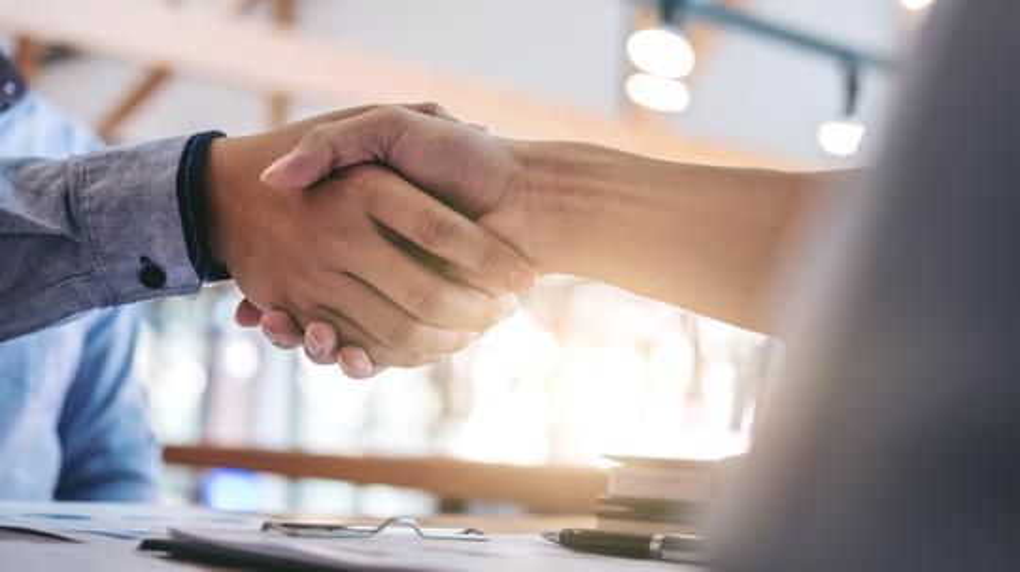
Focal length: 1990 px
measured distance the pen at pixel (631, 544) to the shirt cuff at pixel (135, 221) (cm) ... 40.4
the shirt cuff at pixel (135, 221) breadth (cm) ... 6.2
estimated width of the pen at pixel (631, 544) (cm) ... 1.3
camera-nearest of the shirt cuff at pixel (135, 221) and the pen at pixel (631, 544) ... pen
